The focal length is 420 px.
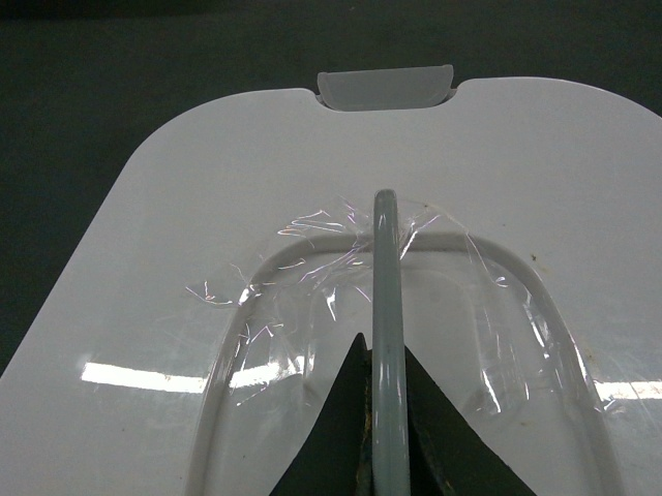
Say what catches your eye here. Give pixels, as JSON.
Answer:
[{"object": "clear handle", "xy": [385, 269]}]

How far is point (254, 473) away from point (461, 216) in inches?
4.00

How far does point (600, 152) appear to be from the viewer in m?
0.160

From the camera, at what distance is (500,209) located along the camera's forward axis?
14.5cm

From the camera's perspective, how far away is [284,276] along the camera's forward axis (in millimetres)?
136

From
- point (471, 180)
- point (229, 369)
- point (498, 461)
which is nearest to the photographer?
point (498, 461)

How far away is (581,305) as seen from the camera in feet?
0.389

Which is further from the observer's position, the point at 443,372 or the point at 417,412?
the point at 443,372

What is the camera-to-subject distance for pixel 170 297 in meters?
0.134

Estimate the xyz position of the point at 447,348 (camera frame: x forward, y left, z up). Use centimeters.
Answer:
(11.7, -2.9, -2.5)

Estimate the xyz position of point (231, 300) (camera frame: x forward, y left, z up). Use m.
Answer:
(0.131, 0.035, -0.013)

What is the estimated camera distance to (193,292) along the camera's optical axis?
134mm

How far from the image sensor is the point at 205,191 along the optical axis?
165 millimetres

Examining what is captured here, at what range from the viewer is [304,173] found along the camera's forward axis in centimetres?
16.5

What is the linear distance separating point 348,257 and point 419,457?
82mm

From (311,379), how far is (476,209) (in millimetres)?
82

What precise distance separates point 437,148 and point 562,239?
0.060 meters

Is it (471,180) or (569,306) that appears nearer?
(569,306)
